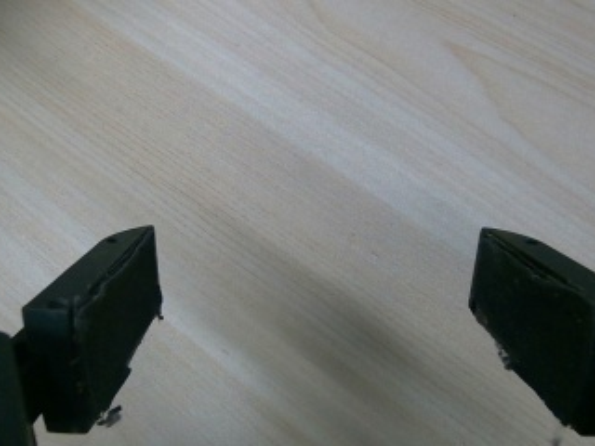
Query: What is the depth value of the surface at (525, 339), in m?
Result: 0.079 m
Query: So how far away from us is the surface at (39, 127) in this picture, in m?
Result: 0.160 m
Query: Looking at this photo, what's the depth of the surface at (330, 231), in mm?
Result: 148 mm
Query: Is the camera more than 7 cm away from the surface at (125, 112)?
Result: Yes
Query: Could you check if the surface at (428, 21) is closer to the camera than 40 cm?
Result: Yes
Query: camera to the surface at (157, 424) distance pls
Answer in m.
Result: 0.134 m
